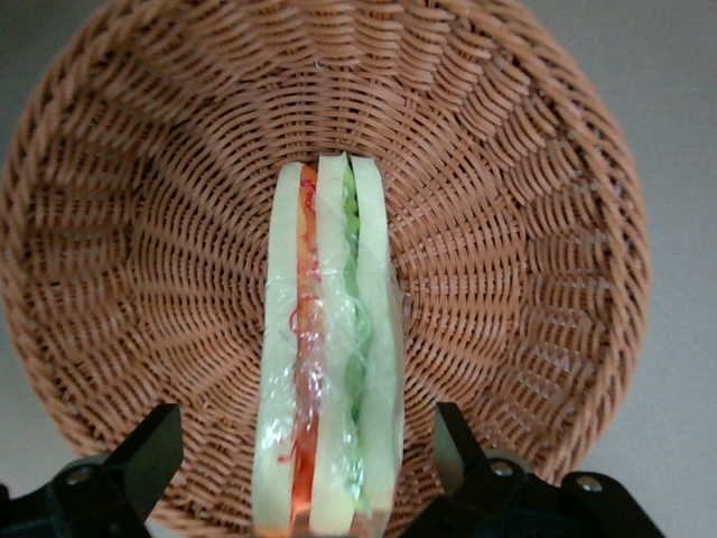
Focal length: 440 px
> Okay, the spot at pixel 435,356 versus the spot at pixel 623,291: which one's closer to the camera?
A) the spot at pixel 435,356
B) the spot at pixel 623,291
B) the spot at pixel 623,291
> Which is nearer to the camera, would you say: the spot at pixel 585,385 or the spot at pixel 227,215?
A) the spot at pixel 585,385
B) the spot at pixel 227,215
A) the spot at pixel 585,385
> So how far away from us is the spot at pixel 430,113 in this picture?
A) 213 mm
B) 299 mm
A) 213 mm
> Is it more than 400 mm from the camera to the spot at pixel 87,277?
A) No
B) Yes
A) No
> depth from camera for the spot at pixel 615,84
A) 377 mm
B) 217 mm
B) 217 mm
